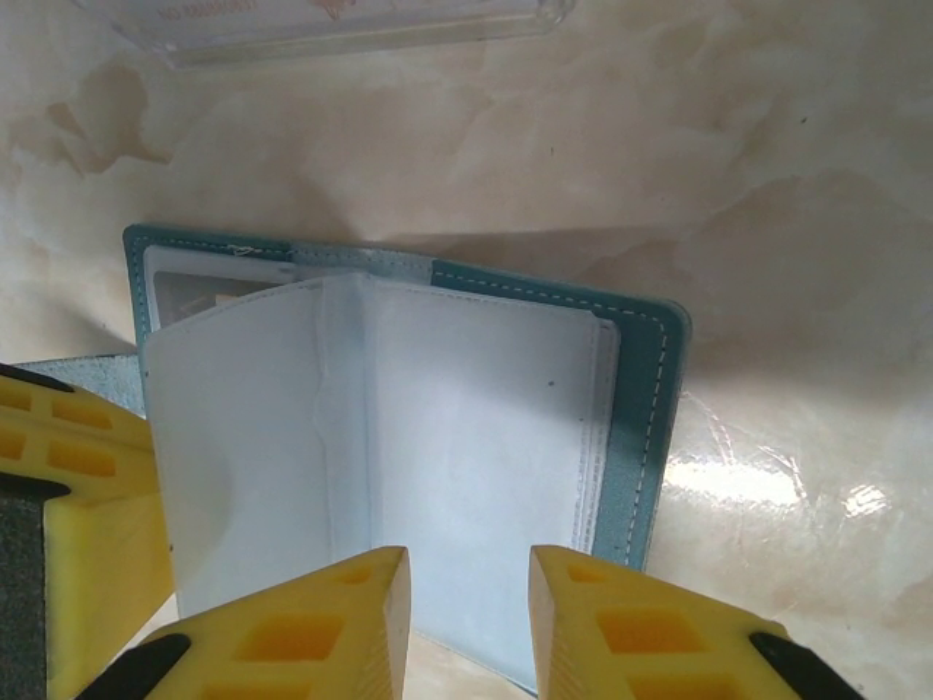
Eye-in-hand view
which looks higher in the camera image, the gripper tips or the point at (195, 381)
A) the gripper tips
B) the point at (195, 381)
B) the point at (195, 381)
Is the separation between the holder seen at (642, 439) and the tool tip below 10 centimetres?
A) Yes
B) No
A) Yes
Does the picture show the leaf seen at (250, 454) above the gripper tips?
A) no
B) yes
B) yes
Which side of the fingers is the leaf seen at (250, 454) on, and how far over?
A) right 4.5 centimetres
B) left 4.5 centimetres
B) left 4.5 centimetres
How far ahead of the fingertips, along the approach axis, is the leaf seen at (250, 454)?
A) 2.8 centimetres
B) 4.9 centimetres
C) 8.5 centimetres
A) 2.8 centimetres
